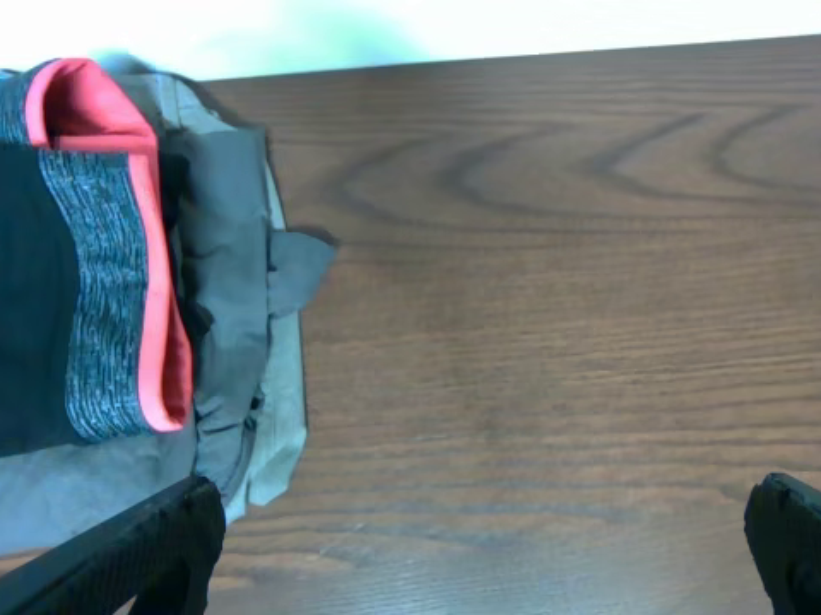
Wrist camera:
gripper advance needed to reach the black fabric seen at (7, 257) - 18 centimetres
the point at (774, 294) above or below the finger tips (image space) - above
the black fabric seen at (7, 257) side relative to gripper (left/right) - left
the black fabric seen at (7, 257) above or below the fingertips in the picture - above
